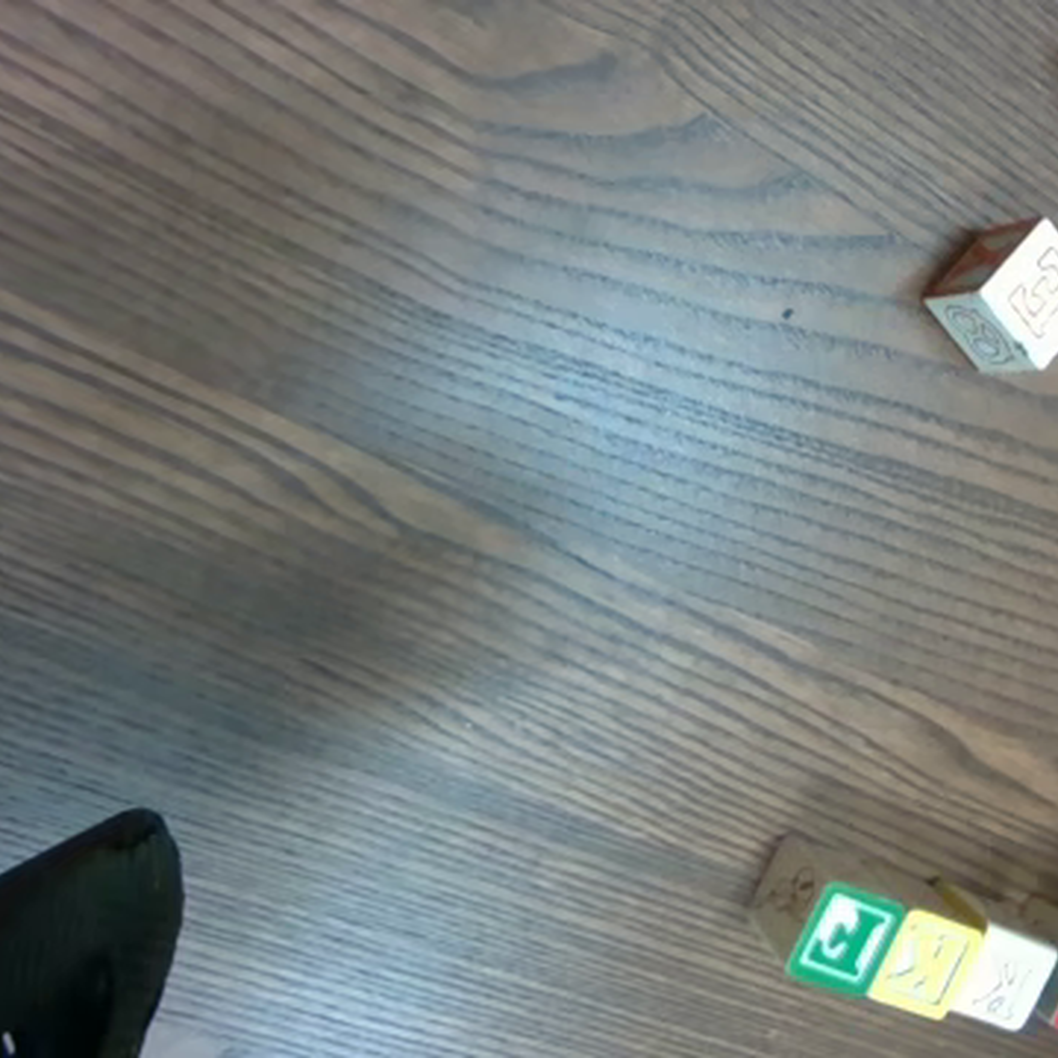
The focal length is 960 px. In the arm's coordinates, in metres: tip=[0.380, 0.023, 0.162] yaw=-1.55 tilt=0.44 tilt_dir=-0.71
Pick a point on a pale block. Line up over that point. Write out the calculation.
Pale block: at (1018, 295)
Spot straight below the gripper: (470, 576)
Gap right in the picture ≈ 0.144 m
Gap up in the picture ≈ 0.076 m
Picture right, in the arm's axes = (cos(yaw), sin(yaw)) = (cos(-1.55), sin(-1.55)) = (0.021, -1.000)
Picture up, in the arm's axes = (-sin(yaw), cos(yaw)) = (1.000, 0.021)
Move = gap right · picture right + gap up · picture up = 0.144 · (0.021, -1.000) + 0.076 · (1.000, 0.021) = (0.079, -0.142) m
New position = tip + move = (0.380, 0.023) + (0.079, -0.142) = (0.459, -0.119) m
Distance to move = √(0.079² + (-0.142)²) = 0.162 m
Lined up before the move (within 0.02 m)? 0.162 ≥ 0.02, so no
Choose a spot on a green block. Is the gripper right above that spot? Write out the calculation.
Green block: at (841, 950)
Spot straight below the gripper: (470, 576)
Gap right in the picture ≈ 0.100 m
Gap up in the picture ≈ -0.108 m
Picture right, in the arm's axes = (cos(yaw), sin(yaw)) = (cos(-1.55), sin(-1.55)) = (0.021, -1.000)
Picture up, in the arm's axes = (-sin(yaw), cos(yaw)) = (1.000, 0.021)
Move = gap right · picture right + gap up · picture up = 0.100 · (0.021, -1.000) + (-0.108) · (1.000, 0.021) = (-0.106, -0.102) m
New position = tip + move = (0.380, 0.023) + (-0.106, -0.102) = (0.274, -0.079) m
Distance to move = √((-0.106)² + (-0.102)²) = 0.147 m
Lined up (within 0.02 m)? 0.147 ≥ 0.02, so no
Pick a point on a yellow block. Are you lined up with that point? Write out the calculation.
Yellow block: at (933, 950)
Spot straight below the gripper: (470, 576)
Gap right in the picture ≈ 0.129 m
Gap up in the picture ≈ -0.113 m
Picture right, in the arm's axes = (cos(yaw), sin(yaw)) = (cos(-1.55), sin(-1.55)) = (0.021, -1.000)
Picture up, in the arm's axes = (-sin(yaw), cos(yaw)) = (1.000, 0.021)
Move = gap right · picture right + gap up · picture up = 0.129 · (0.021, -1.000) + (-0.113) · (1.000, 0.021) = (-0.110, -0.131) m
New position = tip + move = (0.380, 0.023) + (-0.110, -0.131) = (0.270, -0.108) m
Distance to move = √((-0.110)² + (-0.131)²) = 0.171 m
Lined up (within 0.02 m)? 0.171 ≥ 0.02, so no
